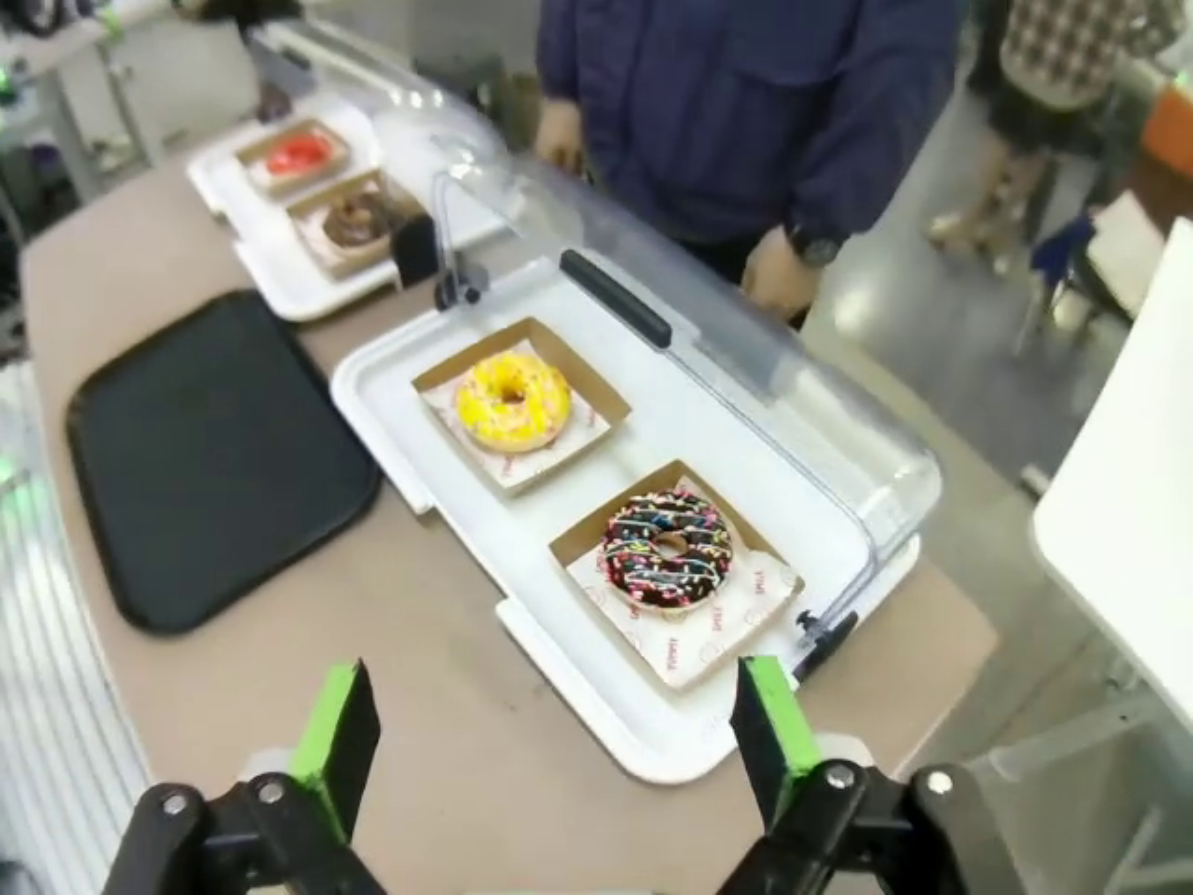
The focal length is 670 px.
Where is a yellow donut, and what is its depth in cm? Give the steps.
Position in the image: (511, 399)
Opposite edges: (457, 402), (569, 402)
Span in the image = 569 - 457 = 112 px
True span ≈ 9.1 cm
Distance from the camera = focal length * true span / span in the image = 670 * 9.1 / 112 = 54.4 cm
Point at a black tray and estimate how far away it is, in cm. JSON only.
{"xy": [220, 467], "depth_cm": 53.3}
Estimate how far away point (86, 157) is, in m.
1.641
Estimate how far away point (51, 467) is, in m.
0.519
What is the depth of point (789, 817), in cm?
8.9
